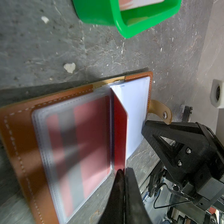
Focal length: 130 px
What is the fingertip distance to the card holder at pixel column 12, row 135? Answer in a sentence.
The distance separating the card holder at pixel column 12, row 135 from the fingertips is 7.4 cm.
